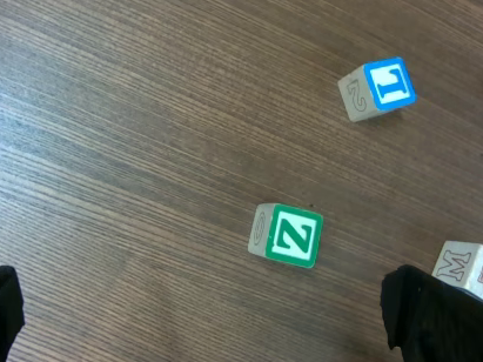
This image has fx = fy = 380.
(1) In a straight line, how far is the small wooden cube at pixel 470,268 from the fingertips (cm)? No need to be exact.
Solution: approx 21 centimetres
